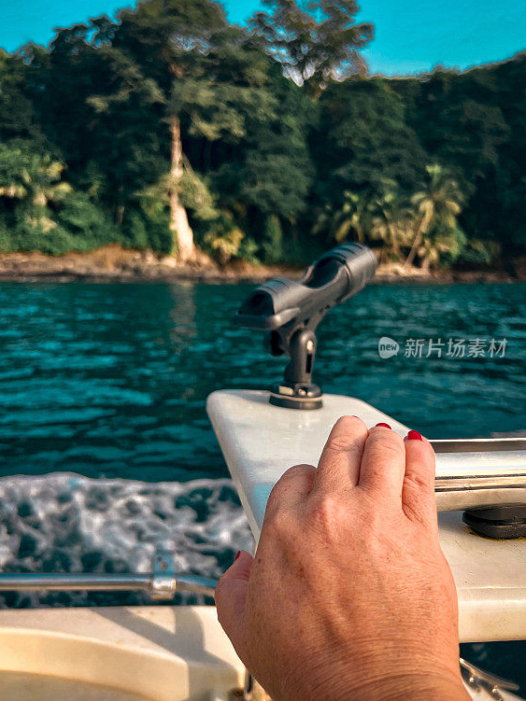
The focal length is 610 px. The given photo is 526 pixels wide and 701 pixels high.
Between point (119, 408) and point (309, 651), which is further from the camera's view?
point (119, 408)

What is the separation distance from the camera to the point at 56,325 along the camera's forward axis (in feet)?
33.4

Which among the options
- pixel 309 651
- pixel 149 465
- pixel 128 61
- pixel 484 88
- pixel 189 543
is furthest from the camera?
pixel 484 88

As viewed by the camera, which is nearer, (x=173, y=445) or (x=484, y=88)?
(x=173, y=445)

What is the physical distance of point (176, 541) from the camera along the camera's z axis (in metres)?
2.39

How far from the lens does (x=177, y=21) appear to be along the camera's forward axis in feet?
88.6

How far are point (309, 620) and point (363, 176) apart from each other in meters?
30.1

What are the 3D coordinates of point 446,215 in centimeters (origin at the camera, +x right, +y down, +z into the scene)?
(891, -659, 2964)

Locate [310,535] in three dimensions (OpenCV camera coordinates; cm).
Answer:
(4, 14, 45)

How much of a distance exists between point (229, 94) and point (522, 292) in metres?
15.0

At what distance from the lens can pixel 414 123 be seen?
32686 mm

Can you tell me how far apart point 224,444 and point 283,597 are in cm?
97

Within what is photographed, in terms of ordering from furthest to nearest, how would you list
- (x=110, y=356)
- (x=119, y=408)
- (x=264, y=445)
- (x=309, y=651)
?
(x=110, y=356)
(x=119, y=408)
(x=264, y=445)
(x=309, y=651)

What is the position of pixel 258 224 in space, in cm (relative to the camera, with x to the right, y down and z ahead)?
(-22, -605, 2917)

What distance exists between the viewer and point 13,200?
83.4 ft

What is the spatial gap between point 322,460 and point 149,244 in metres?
27.4

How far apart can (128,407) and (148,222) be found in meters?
23.0

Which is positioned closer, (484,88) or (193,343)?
(193,343)

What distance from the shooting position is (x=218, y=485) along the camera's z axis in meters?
3.06

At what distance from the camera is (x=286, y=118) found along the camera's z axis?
28806 mm

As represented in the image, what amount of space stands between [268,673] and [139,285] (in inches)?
864

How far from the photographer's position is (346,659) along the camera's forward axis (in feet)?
1.34

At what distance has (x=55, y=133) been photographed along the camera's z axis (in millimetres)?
26821
